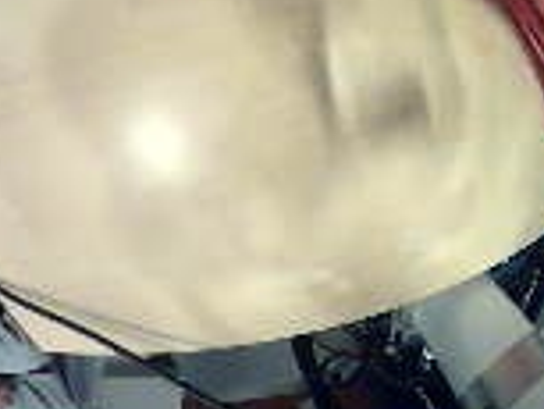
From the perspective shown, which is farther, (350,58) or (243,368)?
(243,368)

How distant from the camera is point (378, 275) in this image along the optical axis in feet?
0.62

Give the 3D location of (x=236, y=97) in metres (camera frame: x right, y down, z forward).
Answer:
(-0.015, -0.050, 0.119)

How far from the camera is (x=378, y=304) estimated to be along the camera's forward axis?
20.6cm

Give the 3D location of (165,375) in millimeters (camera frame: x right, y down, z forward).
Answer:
(-74, 133, 171)

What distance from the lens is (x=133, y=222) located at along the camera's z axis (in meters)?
0.14

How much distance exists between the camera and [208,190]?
138 millimetres

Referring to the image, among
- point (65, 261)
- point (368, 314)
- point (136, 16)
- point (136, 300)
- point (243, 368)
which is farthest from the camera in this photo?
point (243, 368)

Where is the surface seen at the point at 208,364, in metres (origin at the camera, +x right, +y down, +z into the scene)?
(-0.249, 0.710, 1.046)

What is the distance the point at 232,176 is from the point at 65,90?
0.10m

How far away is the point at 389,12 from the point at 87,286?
251 millimetres

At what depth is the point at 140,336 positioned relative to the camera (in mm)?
186

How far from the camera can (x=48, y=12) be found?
0.08 metres

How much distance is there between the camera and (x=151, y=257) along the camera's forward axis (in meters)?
0.15

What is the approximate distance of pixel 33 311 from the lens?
0.15m

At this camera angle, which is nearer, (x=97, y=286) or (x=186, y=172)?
(x=186, y=172)

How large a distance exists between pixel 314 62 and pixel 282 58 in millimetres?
16

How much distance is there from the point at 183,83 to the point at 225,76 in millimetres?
20

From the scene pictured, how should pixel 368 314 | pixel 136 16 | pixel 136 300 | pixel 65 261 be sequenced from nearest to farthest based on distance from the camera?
pixel 136 16, pixel 65 261, pixel 136 300, pixel 368 314

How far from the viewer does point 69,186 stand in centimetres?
12.1

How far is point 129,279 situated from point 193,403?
58.11 inches

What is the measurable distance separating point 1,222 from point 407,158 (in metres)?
0.27

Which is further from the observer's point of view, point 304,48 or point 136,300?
point 136,300
